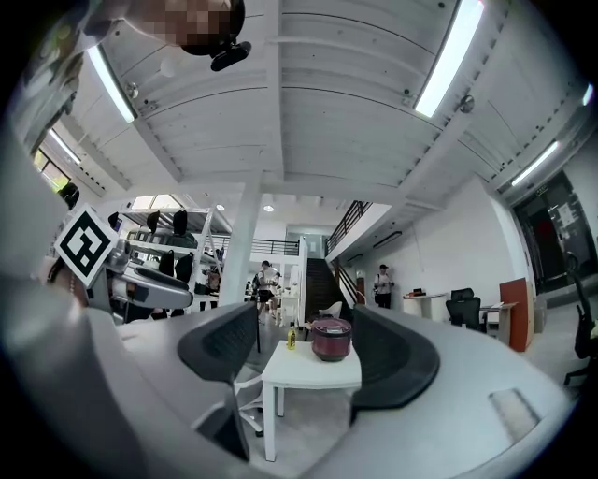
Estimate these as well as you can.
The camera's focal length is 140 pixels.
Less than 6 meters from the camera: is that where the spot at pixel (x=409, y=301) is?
yes

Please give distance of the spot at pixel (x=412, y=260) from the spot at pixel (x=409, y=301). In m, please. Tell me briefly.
I'd say 1.06 meters.

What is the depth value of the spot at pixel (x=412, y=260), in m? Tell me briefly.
Roughly 2.98 meters.

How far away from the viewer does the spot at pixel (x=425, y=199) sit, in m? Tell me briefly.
I'd say 2.14 meters.

